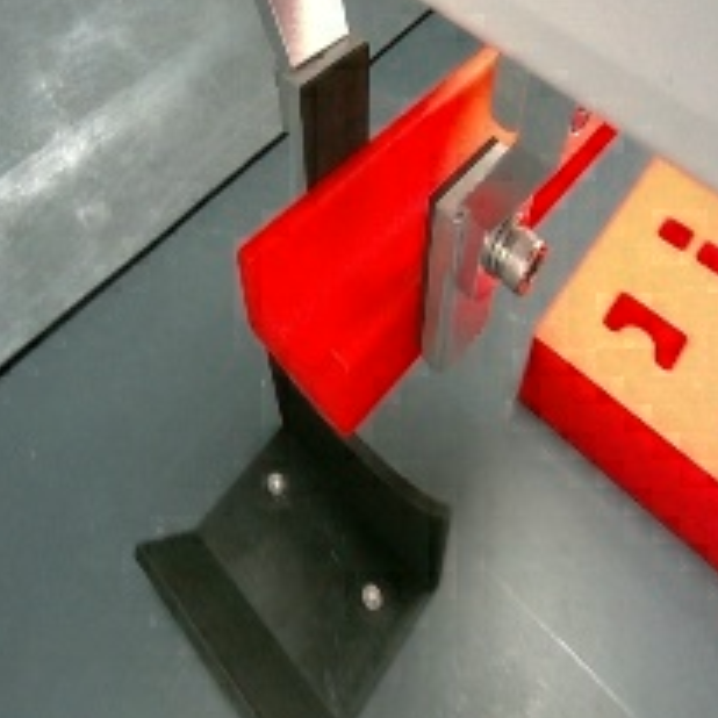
The surface at (709, 357) and the surface at (573, 622) sit about 13.3 centimetres from each other.
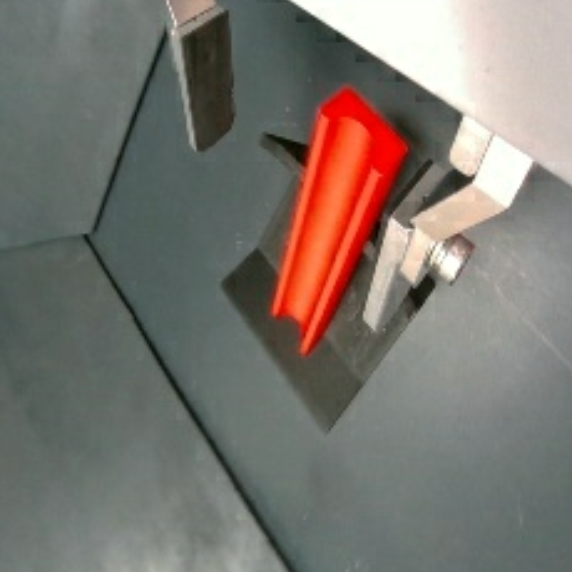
The surface at (140, 411) and the surface at (468, 272) sit about 30.8 centimetres from each other.
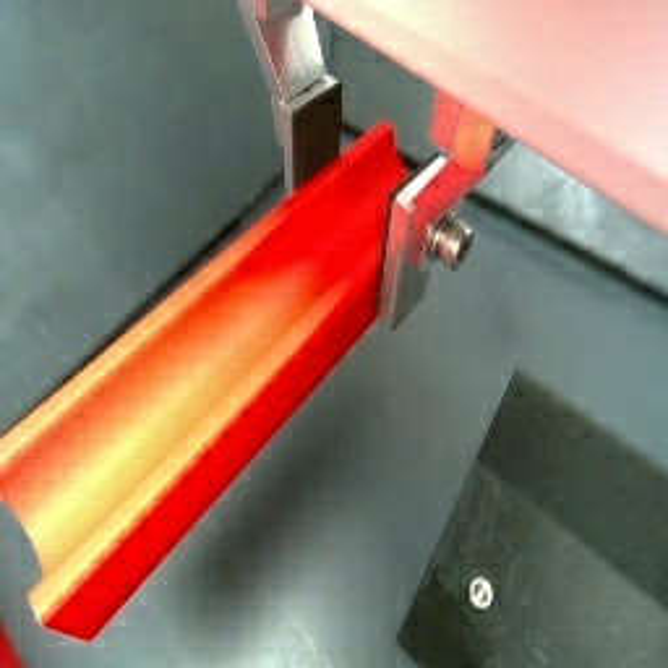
The surface at (382, 366) and the surface at (486, 494) sit about 7.8 centimetres from each other.
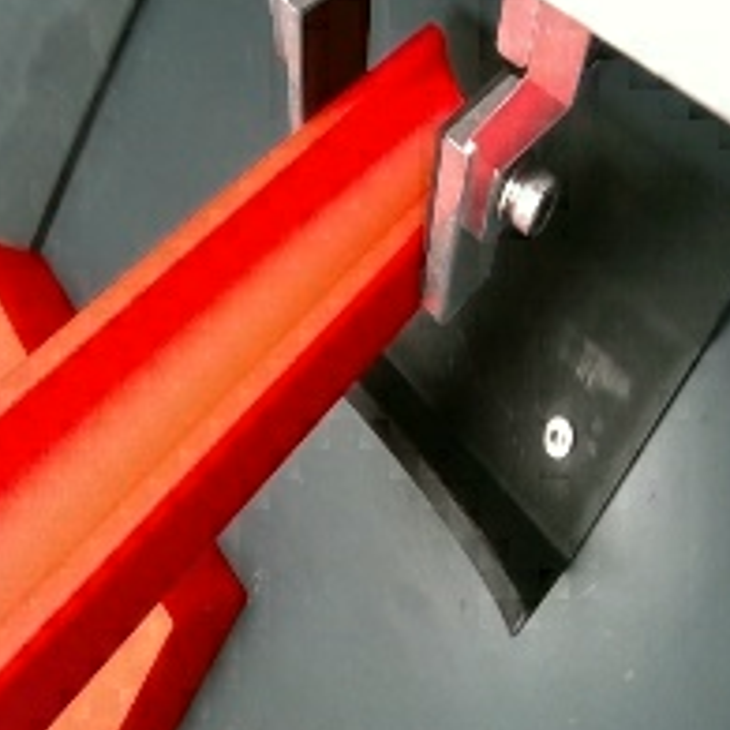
The surface at (65, 84) and the surface at (125, 432) sit about 29.3 centimetres from each other.
